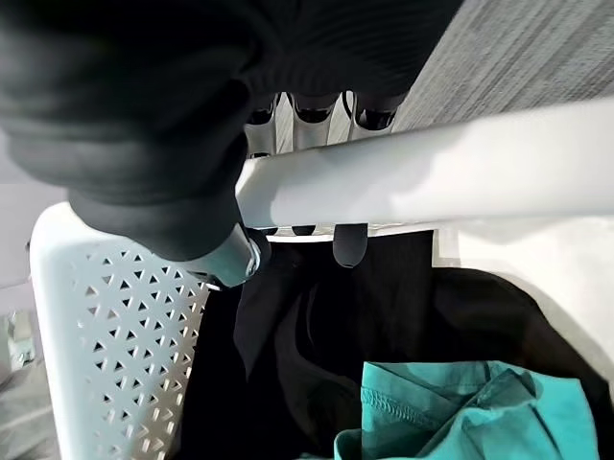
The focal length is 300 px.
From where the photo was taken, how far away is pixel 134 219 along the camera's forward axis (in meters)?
0.061

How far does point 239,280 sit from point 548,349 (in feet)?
0.542

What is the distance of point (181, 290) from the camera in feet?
0.646

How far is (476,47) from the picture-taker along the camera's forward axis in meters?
0.576

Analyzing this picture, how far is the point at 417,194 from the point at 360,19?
0.041 m

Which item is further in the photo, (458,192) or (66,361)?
(66,361)

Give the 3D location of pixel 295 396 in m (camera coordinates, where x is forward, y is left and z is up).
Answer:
(0.195, -0.002, -0.098)

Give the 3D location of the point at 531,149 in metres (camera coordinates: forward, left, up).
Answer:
(0.064, -0.051, 0.020)

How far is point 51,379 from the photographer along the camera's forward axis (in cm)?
15.2

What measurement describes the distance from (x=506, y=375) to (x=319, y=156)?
5.42 inches

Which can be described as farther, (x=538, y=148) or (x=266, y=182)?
(x=266, y=182)

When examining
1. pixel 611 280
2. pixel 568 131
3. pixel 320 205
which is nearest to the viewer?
pixel 568 131

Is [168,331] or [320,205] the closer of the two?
[320,205]

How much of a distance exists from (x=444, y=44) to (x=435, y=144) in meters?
0.718

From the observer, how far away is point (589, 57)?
458 millimetres

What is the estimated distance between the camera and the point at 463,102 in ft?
2.023

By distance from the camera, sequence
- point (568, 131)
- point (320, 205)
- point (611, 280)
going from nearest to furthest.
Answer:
point (568, 131), point (320, 205), point (611, 280)

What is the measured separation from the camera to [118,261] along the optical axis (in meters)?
0.165

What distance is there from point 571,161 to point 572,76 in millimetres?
628

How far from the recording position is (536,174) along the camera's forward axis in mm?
65

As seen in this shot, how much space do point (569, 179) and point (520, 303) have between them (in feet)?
0.451

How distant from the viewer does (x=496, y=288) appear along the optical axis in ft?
0.588

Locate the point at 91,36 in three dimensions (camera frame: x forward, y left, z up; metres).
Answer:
(0.036, 0.024, 0.025)
